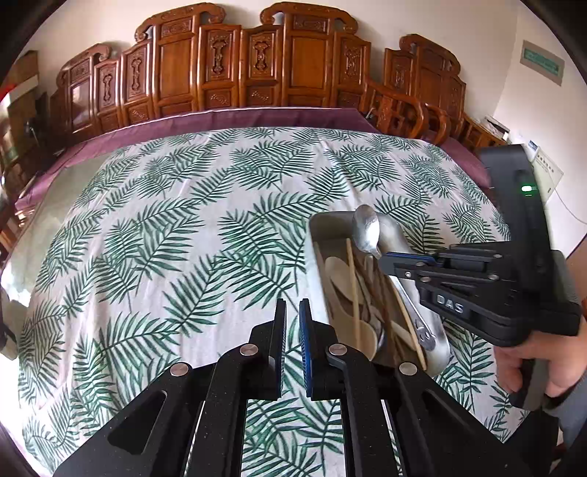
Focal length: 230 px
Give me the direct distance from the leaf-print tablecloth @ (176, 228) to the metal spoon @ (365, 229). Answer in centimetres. 26.2 cm
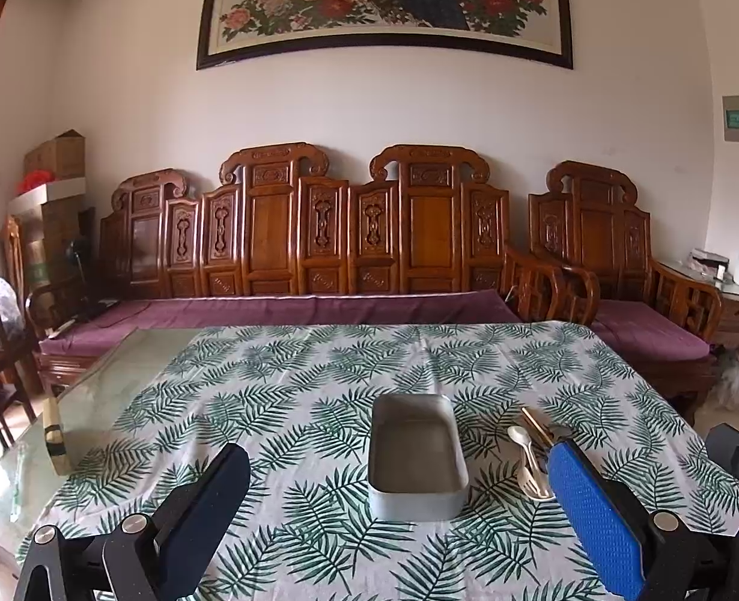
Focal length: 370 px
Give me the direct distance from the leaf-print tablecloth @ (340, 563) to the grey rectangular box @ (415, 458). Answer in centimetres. 19.9 cm
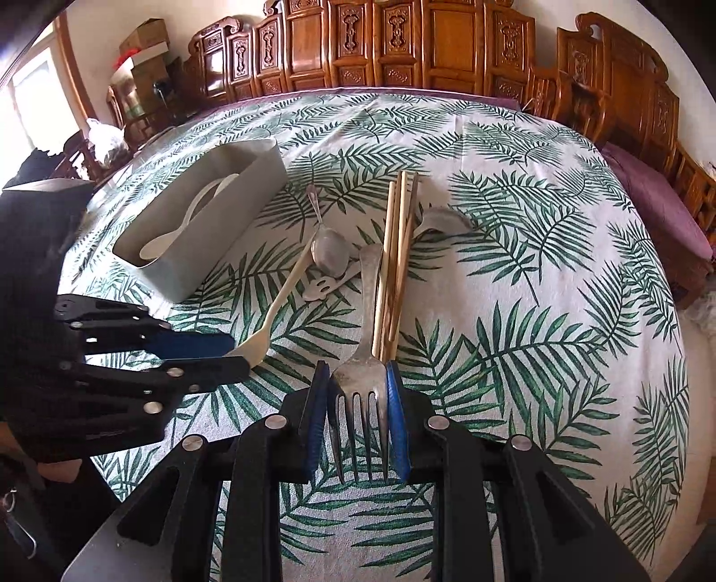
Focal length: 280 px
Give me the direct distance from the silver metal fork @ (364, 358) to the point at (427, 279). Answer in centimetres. 10.0 cm
